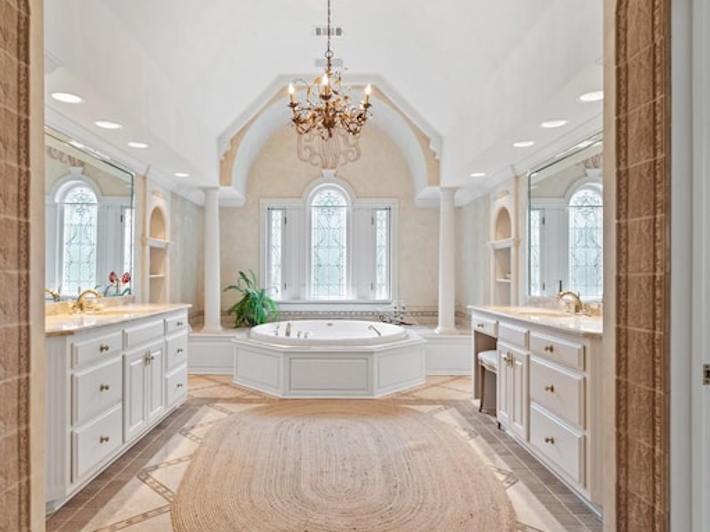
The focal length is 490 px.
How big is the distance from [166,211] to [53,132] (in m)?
2.15

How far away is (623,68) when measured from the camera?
180 centimetres

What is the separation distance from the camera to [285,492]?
106 inches

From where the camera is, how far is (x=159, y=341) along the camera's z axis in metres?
3.66

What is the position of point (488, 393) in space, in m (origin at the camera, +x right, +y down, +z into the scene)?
(1.13, 1.09, 4.25)

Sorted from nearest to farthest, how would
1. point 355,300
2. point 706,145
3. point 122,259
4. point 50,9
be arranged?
1. point 706,145
2. point 50,9
3. point 122,259
4. point 355,300

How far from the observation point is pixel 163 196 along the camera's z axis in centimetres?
533

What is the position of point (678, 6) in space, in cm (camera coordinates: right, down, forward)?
(100, -81, 159)

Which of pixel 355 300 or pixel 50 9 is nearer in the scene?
pixel 50 9

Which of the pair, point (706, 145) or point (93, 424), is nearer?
point (706, 145)

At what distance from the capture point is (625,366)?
1775 mm

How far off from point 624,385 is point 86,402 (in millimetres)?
2575

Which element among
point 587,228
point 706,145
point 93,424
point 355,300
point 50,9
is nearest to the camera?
point 706,145

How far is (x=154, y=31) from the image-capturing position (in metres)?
3.30

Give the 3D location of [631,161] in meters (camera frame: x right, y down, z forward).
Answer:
(0.95, -0.36, 1.75)

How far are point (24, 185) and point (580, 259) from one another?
3.50 meters

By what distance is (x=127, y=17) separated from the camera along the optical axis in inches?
119

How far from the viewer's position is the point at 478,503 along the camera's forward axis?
2.64 m

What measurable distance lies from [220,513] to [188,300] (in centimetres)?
433

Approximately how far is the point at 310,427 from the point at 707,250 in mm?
2951

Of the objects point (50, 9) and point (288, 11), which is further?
point (288, 11)

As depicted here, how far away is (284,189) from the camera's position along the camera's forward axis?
6.98 m

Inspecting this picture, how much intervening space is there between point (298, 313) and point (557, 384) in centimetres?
454
